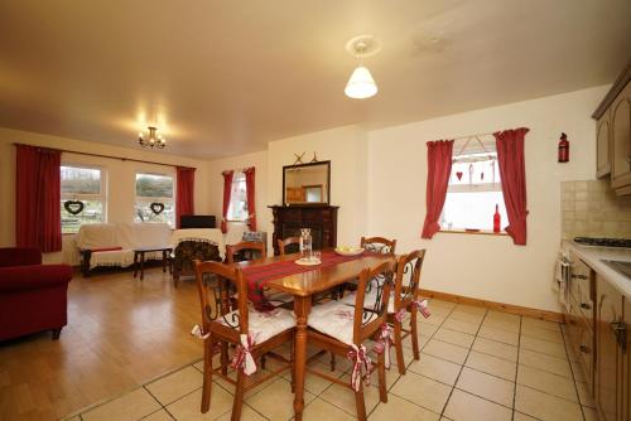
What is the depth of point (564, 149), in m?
2.745
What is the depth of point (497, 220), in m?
3.199
